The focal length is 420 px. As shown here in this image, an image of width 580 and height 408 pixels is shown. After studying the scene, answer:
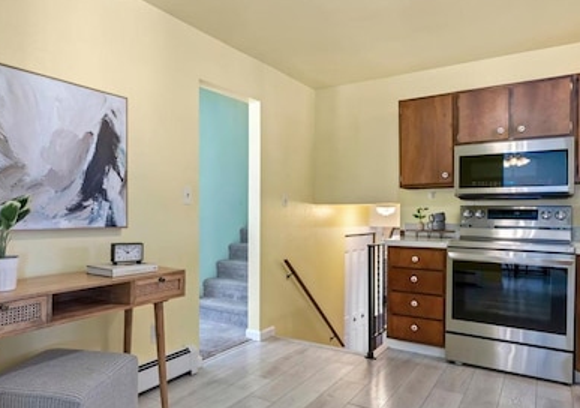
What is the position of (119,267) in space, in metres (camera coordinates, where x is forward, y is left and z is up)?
(2.01, 0.86, -0.32)

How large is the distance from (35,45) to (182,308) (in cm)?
182

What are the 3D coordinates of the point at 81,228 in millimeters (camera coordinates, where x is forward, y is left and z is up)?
(2217, 1158, -139)

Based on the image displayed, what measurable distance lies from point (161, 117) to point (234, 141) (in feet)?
8.75

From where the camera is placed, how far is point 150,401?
7.99 feet

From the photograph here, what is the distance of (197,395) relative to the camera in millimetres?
2556

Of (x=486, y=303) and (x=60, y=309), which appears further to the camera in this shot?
(x=486, y=303)

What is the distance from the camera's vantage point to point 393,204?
451cm

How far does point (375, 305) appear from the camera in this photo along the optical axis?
381 centimetres

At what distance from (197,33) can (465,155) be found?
91.5 inches

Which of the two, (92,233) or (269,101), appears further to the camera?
(269,101)

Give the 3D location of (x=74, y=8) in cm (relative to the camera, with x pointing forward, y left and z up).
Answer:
(224, 118, 105)

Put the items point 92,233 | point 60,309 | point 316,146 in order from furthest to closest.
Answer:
point 316,146 → point 92,233 → point 60,309

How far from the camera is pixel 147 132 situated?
2676mm

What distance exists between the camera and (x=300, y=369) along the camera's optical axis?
306 centimetres

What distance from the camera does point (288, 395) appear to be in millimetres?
2610

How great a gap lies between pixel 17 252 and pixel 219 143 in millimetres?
3548

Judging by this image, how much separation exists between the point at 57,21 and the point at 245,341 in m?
2.77

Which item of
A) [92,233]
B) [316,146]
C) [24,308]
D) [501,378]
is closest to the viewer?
[24,308]

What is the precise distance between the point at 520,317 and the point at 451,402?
37.0 inches

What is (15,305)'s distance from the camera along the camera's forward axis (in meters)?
1.47

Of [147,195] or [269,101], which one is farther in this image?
[269,101]

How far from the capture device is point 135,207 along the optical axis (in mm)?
2568
